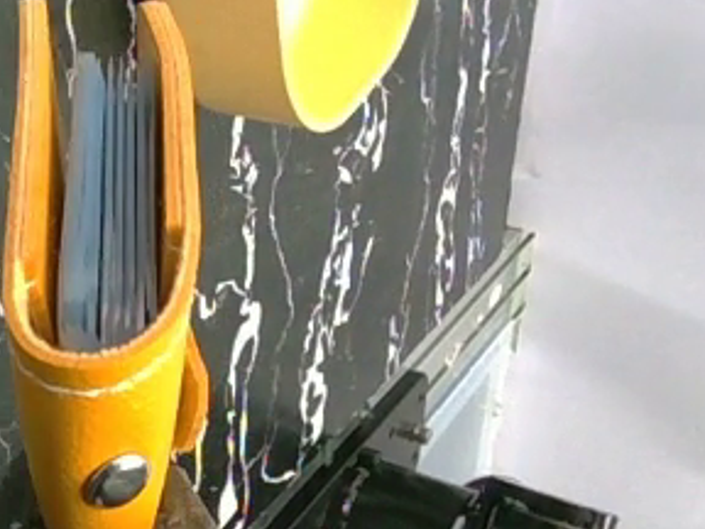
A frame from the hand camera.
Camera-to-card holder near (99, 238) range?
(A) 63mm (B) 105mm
(B) 105mm
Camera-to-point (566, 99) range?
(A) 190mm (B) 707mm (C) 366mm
(B) 707mm
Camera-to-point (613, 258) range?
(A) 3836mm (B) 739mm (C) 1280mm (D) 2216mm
(B) 739mm
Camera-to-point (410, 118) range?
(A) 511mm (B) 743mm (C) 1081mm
(A) 511mm
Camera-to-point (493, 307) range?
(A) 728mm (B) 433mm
(A) 728mm
